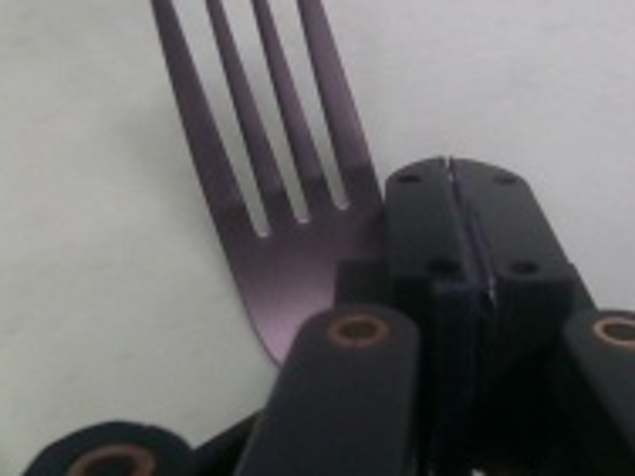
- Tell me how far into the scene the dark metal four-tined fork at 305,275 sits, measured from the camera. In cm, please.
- About 9.9 centimeters.
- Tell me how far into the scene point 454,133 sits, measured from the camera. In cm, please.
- About 11.0 centimeters.
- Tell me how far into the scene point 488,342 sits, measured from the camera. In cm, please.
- About 8.0 centimeters.
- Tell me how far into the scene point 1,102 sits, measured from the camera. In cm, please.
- About 10.6 centimeters.
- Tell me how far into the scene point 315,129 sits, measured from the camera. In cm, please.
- About 10.9 centimeters.
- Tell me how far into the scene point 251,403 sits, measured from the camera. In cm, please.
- About 10.4 centimeters.
